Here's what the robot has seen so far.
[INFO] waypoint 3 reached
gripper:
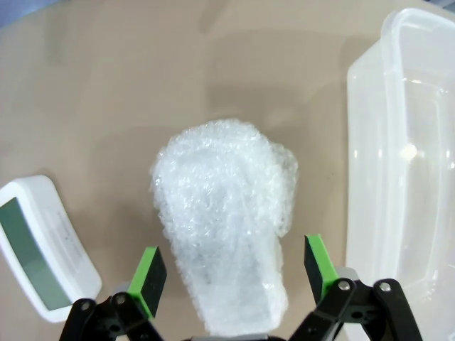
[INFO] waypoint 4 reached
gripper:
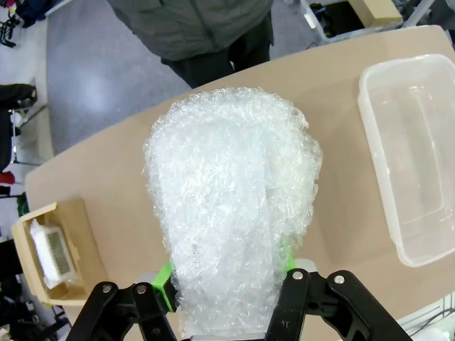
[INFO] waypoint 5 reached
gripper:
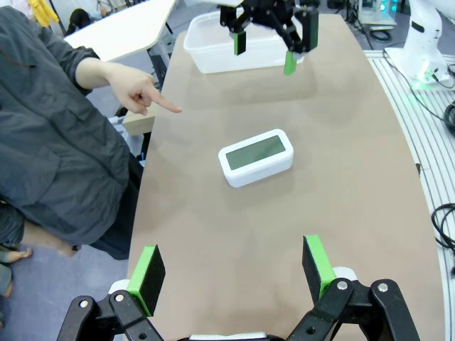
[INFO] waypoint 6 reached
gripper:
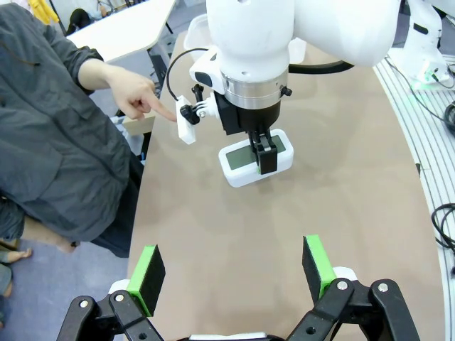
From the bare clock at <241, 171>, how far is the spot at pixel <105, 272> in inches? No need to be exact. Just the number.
56
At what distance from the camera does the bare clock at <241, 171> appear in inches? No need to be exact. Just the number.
18
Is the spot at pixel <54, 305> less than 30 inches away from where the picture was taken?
No.
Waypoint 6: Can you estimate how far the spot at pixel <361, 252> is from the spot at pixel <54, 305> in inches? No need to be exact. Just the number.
77
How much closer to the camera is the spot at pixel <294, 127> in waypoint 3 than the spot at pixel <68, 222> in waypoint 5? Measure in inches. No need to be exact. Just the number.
11
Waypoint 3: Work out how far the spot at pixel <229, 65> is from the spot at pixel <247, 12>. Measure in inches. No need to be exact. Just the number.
2
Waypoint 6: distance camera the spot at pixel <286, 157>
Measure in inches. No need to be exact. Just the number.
18
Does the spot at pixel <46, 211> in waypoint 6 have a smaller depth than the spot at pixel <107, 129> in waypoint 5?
Yes.
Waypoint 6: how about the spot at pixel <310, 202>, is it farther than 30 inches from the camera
No.
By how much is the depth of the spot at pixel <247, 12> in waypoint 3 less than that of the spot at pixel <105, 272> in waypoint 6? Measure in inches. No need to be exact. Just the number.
49
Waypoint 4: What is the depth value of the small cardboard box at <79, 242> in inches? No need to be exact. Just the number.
20
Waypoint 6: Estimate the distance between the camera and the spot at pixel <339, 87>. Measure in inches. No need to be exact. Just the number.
23
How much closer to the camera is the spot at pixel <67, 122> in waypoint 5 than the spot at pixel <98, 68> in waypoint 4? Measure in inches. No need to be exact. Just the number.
44
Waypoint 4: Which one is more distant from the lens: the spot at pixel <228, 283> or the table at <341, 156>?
table at <341, 156>
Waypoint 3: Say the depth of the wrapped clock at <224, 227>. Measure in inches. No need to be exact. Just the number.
6
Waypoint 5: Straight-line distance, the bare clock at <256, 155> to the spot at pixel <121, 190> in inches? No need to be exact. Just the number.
15
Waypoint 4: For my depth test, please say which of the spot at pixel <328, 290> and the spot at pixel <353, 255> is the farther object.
spot at pixel <353, 255>
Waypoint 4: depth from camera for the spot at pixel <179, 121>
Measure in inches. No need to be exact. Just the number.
4
